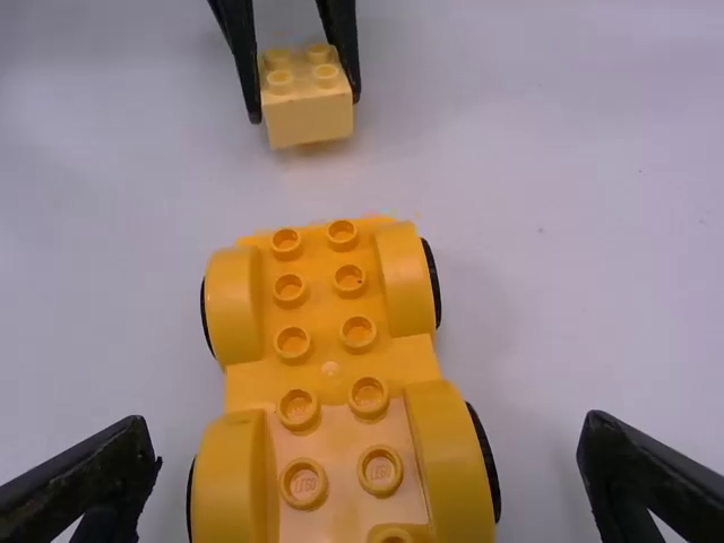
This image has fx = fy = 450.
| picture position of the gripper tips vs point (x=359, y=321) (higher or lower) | lower |
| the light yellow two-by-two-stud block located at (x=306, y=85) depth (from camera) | 16.1 centimeters |
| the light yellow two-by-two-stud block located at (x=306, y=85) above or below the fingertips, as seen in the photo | above |
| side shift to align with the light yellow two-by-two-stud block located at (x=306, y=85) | 2.2 centimeters to the left |
